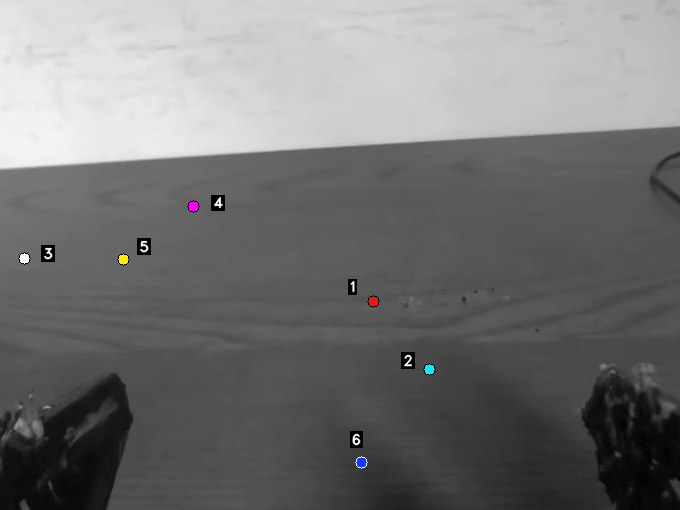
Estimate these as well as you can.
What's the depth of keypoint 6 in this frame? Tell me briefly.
The distance from the camera to keypoint 6 is 24.7 cm.

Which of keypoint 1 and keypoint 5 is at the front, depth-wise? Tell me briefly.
Of the two, keypoint 1 and keypoint 5, the one nearest the camera is keypoint 1.

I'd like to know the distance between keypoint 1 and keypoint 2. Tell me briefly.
As the crow flies, keypoint 1 to keypoint 2 is 7.6 cm.

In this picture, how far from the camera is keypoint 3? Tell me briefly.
Keypoint 3 appears at a camera distance of 45.4 cm.

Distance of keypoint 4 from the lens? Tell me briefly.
Seen from the camera, keypoint 4 lies at a depth of 50.8 cm.

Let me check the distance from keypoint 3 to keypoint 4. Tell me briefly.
The Euclidean distance from keypoint 3 to keypoint 4 measures 16.8 cm.

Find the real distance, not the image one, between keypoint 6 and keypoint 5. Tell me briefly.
Between keypoint 6 and keypoint 5, the distance is 30.4 cm.

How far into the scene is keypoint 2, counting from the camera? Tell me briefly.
The range from the camera to keypoint 2 is 29.2 cm.

